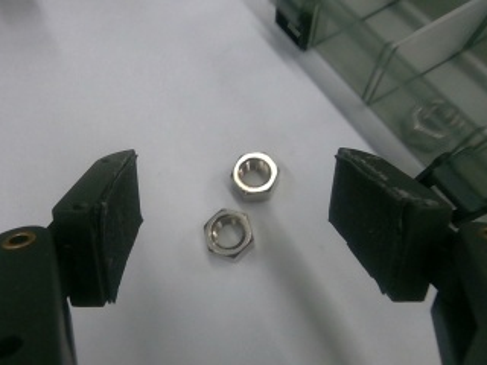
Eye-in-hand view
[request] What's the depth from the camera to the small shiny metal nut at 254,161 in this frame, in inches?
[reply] Roughly 6.4 in.
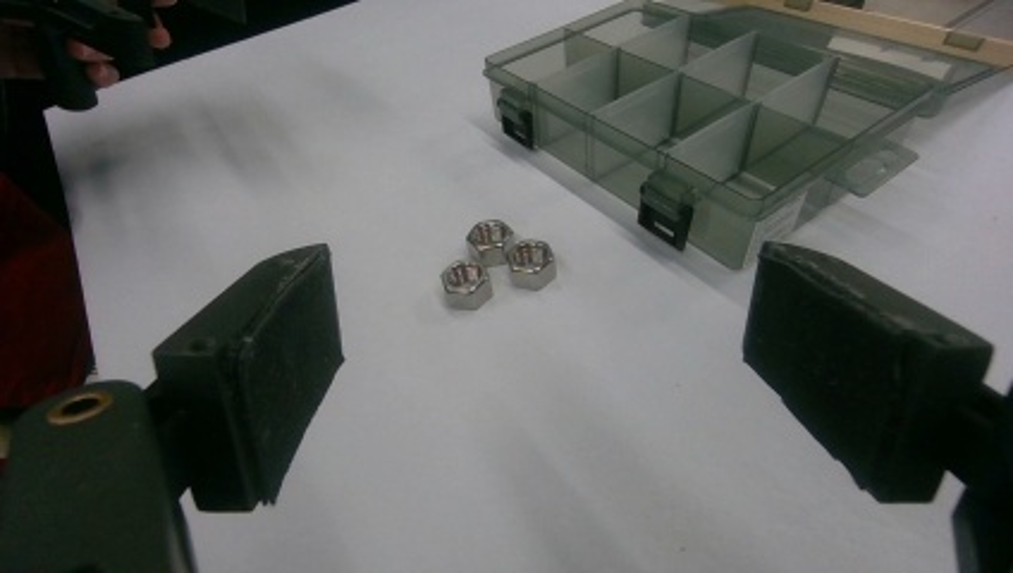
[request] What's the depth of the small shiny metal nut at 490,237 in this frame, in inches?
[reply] Roughly 10.3 in.
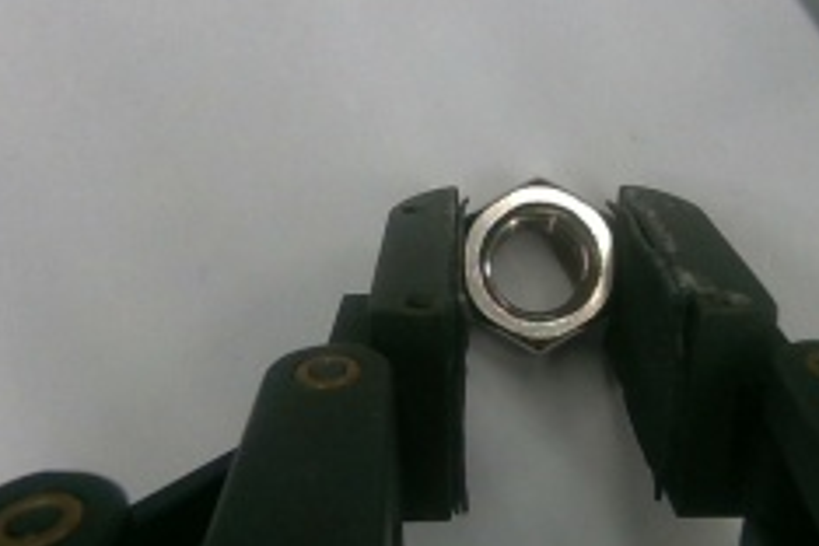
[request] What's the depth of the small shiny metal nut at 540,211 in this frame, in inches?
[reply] Roughly 3.8 in.
